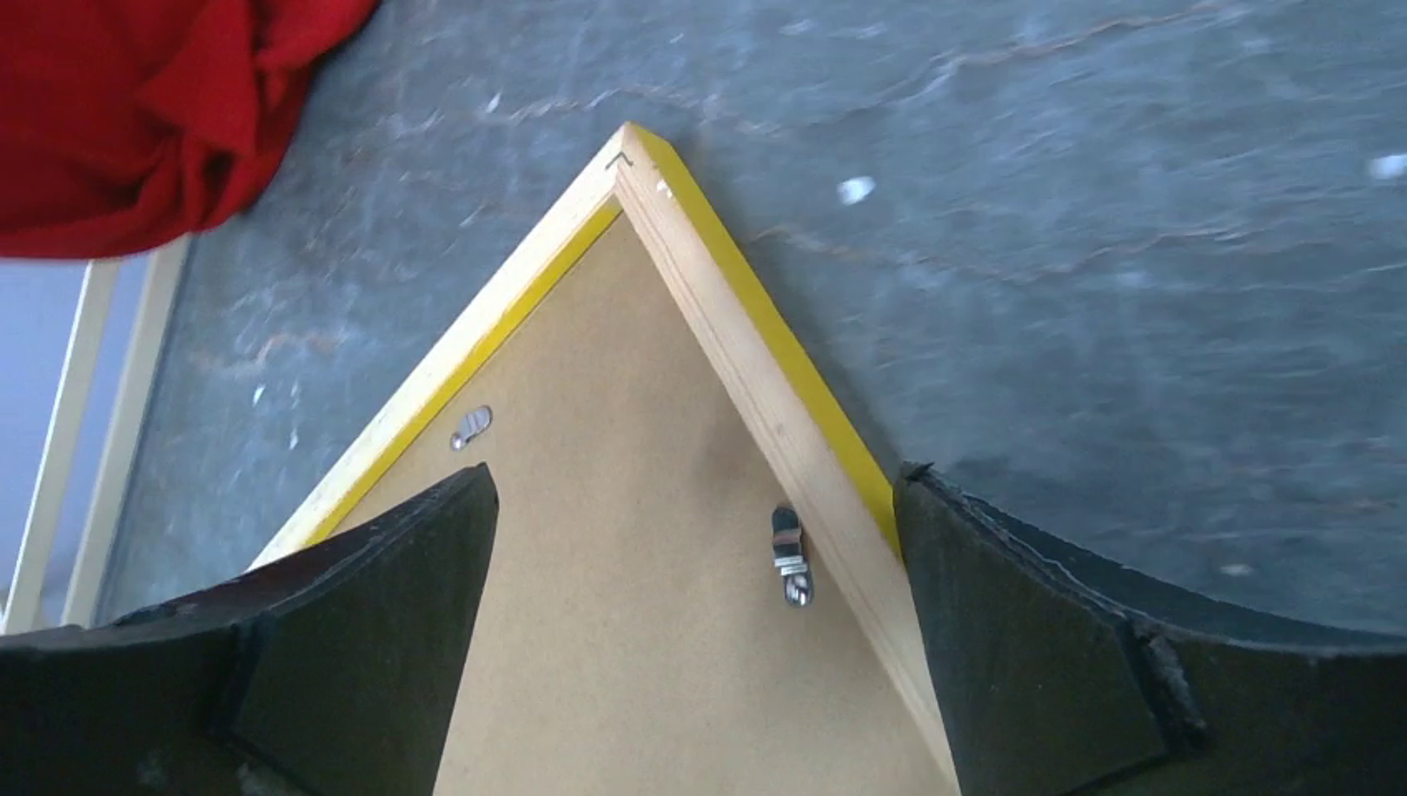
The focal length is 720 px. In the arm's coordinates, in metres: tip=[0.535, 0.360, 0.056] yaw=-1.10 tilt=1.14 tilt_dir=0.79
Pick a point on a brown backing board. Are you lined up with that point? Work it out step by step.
Brown backing board: pixel (652, 679)
Spot straight below the gripper: (776, 485)
Offset right in the image ≈ -0.041 m
Offset up in the image ≈ -0.052 m
Image right, in the arm's axes = (cos(yaw), sin(yaw)) = (cos(-1.10), sin(-1.10)) = (0.454, -0.891)
Image up, in the arm's axes = (-sin(yaw), cos(yaw)) = (0.891, 0.454)
Move = offset right × image right + offset up × image up = -0.041 × (0.454, -0.891) + (-0.052) × (0.891, 0.454) = (-0.065, 0.013) m
Goal = tip + move = (0.535, 0.360) + (-0.065, 0.013) = (0.470, 0.373) m
Length of the move = √((-0.065)² + 0.013²) = 0.066 m
Lined up (within 0.02 m)? 0.066 ≥ 0.02, so no
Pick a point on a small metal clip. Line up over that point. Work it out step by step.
Small metal clip: pixel (788, 539)
Spot straight below the gripper: (776, 485)
Offset right in the image ≈ 0.005 m
Offset up in the image ≈ -0.013 m
Image right, in the arm's axes = (cos(yaw), sin(yaw)) = (cos(-1.10), sin(-1.10)) = (0.454, -0.891)
Image up, in the arm's axes = (-sin(yaw), cos(yaw)) = (0.891, 0.454)
Move = offset right × image right + offset up × image up = 0.005 × (0.454, -0.891) + (-0.013) × (0.891, 0.454) = (-0.009, -0.010) m
Goal = tip + move = (0.535, 0.360) + (-0.009, -0.010) = (0.526, 0.350) m
Length of the move = √((-0.009)² + (-0.010)²) = 0.013 m
Lined up to begin with (within 0.02 m)? 0.013 < 0.02, so yes
